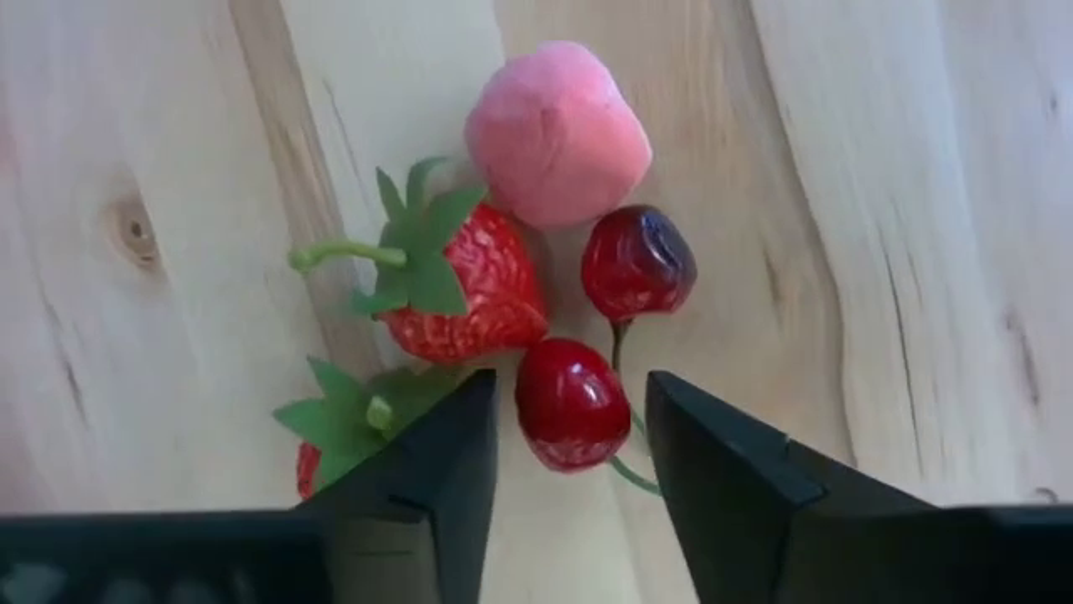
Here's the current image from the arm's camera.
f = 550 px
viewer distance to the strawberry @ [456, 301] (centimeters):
9.0
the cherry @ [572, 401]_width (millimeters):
20
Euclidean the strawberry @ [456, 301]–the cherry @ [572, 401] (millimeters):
29
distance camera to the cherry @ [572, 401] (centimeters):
10.1
